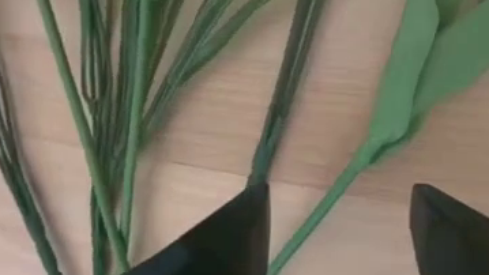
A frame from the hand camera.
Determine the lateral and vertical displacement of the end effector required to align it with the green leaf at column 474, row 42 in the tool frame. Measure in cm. Right by 4.1 centimeters; up by 3.1 centimeters
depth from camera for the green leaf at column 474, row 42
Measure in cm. Approx. 13.2 centimeters
